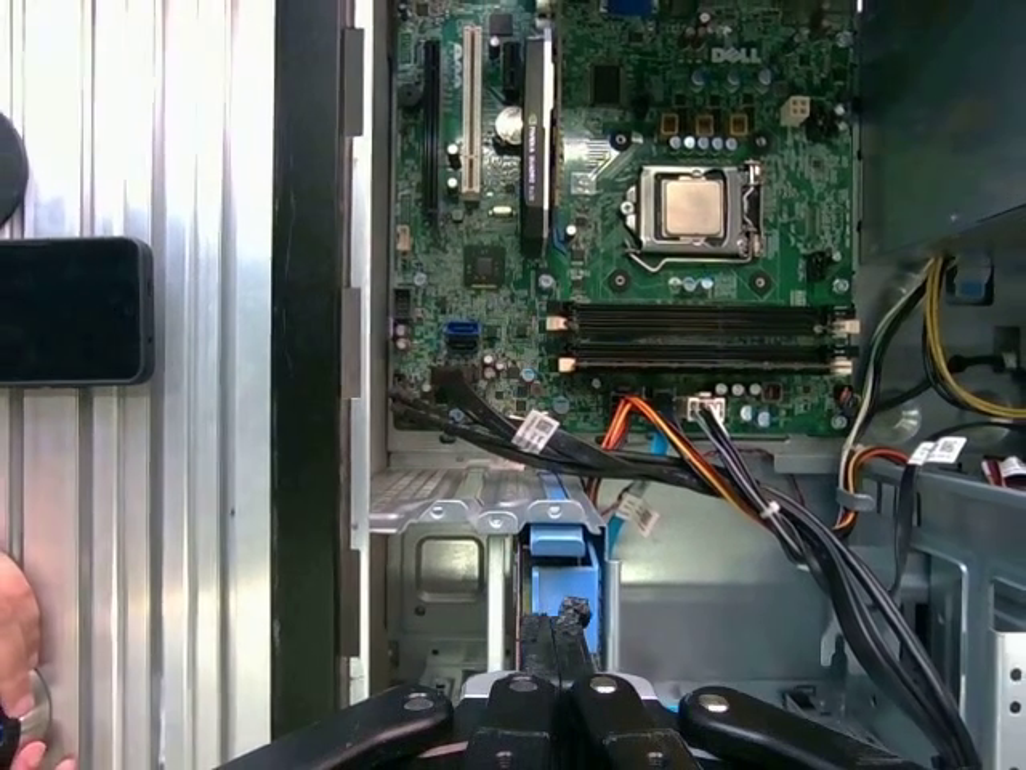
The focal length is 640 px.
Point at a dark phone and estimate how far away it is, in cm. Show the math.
Pixel: (72, 310)
Opposite edges: (77, 238), (77, 387)
Size in pixels = 387 − 238 = 149 px
Physical size ≈ 8.0 cm
Distance = focal length × physical size ÷ size in pixels = 640 × 8.0 ÷ 149 = 34.4 cm
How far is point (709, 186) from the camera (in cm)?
32.9
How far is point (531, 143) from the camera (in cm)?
26.5
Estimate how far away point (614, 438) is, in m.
0.293
